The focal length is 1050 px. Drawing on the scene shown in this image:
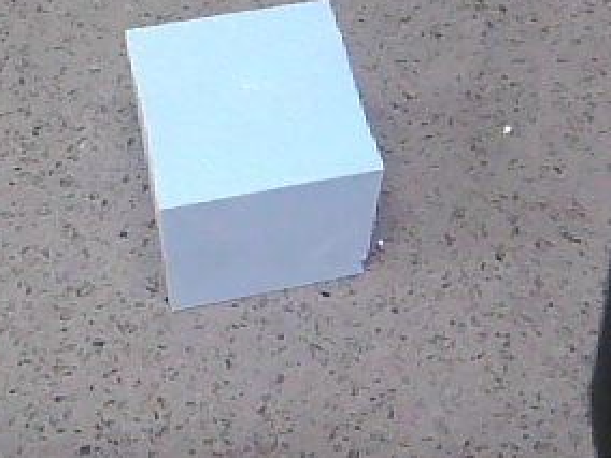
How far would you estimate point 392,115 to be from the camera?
356mm

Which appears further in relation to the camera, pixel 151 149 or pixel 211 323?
pixel 211 323

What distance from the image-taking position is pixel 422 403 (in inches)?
12.09

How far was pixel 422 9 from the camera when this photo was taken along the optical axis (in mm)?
380

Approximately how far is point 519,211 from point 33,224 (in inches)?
6.01

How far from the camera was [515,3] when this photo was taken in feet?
1.258

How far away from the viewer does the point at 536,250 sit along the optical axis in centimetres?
33.2

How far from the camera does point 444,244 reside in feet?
1.091

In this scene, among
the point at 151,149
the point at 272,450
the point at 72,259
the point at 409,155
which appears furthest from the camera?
the point at 409,155

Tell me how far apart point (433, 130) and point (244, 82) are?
0.301ft

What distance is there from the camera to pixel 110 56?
363 millimetres

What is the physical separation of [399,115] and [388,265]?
5.7cm

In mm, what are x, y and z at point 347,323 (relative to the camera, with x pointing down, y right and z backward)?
(27, 12, -318)

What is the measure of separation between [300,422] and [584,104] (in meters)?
0.148

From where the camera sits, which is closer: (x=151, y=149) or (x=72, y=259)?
(x=151, y=149)

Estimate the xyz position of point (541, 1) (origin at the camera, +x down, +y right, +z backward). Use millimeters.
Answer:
(-84, 87, -385)

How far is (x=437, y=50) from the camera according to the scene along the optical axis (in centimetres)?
37.0

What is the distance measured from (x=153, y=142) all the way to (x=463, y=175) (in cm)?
11.6

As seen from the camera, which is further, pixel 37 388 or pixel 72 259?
pixel 72 259

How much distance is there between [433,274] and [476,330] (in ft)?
0.069

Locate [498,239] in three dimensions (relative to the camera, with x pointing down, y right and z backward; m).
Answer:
(0.003, 0.060, -0.334)

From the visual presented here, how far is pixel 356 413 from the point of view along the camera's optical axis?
30.5 cm

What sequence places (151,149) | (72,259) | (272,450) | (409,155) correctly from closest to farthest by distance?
(151,149) → (272,450) → (72,259) → (409,155)
